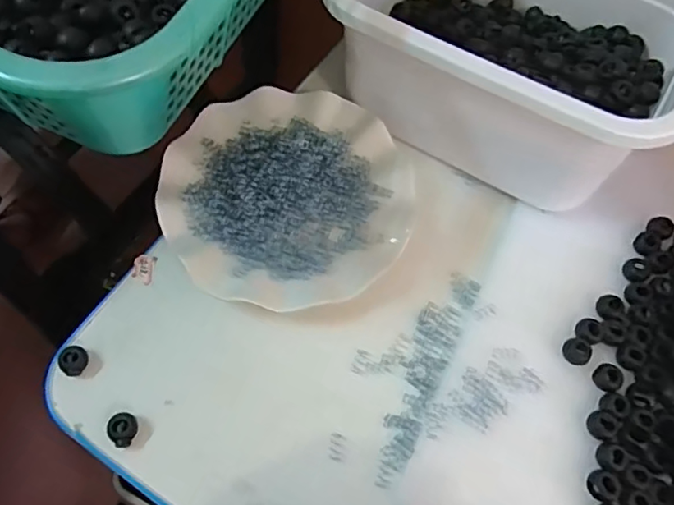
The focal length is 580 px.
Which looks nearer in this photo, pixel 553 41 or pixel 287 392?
pixel 287 392

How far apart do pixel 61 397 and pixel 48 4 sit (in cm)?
23.6

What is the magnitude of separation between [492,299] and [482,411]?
83mm

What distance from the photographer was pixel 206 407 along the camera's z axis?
14.43 inches

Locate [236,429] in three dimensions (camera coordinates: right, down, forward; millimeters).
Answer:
(-64, 111, 362)

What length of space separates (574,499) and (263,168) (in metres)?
0.29

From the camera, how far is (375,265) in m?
0.40

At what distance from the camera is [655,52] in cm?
45.6

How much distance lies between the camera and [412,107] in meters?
0.43

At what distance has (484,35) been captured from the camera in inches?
17.99

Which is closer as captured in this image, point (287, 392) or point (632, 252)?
point (287, 392)

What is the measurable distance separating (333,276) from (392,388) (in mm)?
84

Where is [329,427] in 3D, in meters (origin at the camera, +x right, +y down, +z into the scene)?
(-0.005, 0.111, 0.368)

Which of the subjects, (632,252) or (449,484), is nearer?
(449,484)

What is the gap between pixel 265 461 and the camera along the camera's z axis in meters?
0.36

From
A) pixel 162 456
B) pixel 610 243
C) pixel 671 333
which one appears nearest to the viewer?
pixel 162 456

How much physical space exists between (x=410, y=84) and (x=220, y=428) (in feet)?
0.87

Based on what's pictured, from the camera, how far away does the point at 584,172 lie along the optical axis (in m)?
0.42

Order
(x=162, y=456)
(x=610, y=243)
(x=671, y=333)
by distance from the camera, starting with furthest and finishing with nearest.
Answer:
(x=610, y=243) → (x=671, y=333) → (x=162, y=456)

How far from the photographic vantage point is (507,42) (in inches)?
17.47

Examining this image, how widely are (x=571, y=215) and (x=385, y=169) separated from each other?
5.81 inches

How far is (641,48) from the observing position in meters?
0.45

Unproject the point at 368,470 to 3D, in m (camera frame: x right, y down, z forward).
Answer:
(0.018, 0.134, 0.358)
